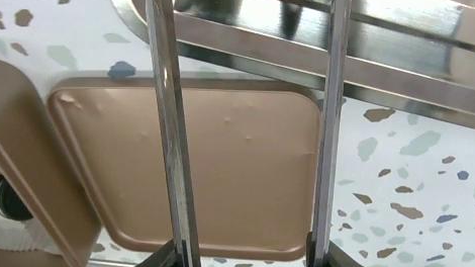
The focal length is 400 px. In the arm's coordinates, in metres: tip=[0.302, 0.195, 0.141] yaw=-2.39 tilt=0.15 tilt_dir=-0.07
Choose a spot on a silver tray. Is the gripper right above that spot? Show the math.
Silver tray: pixel (474, 55)
Going straight down, the gripper lands at: (274, 80)
Offset right in the picture ≈ 0.112 m
Offset up in the picture ≈ 0.020 m
Picture right, in the arm's axes = (cos(yaw), sin(yaw)) = (cos(-2.39), sin(-2.39)) = (-0.731, -0.683)
Picture up, in the arm's axes = (-sin(yaw), cos(yaw)) = (0.683, -0.731)
Move = offset right · picture right + offset up · picture up = 0.112 · (-0.731, -0.683) + 0.020 · (0.683, -0.731) = (-0.068, -0.091) m
New position = tip + move = (0.302, 0.195) + (-0.068, -0.091) = (0.234, 0.104) m
Distance to move = √((-0.068)² + (-0.091)²) = 0.114 m
Lined up (within 0.02 m)? 0.114 ≥ 0.02, so no
